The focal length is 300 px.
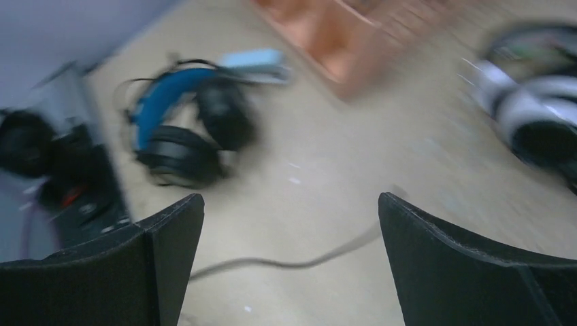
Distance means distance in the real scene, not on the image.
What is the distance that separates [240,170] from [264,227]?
9.2 centimetres

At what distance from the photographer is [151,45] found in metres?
0.590

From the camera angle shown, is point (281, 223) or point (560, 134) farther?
point (281, 223)

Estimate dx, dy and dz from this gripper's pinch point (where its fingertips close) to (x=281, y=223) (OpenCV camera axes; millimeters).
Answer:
(-14, 56, 225)

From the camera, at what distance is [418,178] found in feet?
1.133

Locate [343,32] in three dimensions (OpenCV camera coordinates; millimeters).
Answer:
(68, -186, 404)

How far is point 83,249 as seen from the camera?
7.8 centimetres

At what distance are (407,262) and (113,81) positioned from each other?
65.7 centimetres

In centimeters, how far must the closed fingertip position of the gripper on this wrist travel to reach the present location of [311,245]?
21.9

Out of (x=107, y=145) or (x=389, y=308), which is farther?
(x=107, y=145)

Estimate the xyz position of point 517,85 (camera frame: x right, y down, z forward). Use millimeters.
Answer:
(216, -80, 282)

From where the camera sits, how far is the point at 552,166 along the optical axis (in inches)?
10.75

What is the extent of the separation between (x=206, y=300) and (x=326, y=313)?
0.496 ft

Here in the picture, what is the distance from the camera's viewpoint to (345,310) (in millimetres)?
317

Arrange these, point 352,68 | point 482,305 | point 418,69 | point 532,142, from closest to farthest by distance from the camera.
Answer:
point 482,305
point 532,142
point 352,68
point 418,69

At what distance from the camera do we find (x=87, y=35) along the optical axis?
62.1 cm

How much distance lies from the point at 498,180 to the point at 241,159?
319 millimetres

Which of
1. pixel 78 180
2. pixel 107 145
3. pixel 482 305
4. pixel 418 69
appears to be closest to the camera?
pixel 482 305

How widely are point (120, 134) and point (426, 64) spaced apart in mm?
510

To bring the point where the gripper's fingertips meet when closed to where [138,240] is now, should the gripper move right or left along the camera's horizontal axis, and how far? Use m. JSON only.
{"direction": "left", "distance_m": 0.045}

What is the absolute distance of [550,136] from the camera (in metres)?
0.257

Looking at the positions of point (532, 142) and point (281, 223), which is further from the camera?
point (281, 223)

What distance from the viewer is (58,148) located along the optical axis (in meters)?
0.438

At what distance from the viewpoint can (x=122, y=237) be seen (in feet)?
0.290

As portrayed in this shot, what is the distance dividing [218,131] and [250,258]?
0.162 m

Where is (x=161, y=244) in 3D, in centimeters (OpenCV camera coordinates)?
(-4.6, 2.6, 10.1)

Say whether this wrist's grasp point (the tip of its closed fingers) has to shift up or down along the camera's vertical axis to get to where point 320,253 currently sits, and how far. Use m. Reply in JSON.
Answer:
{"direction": "down", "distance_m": 0.086}
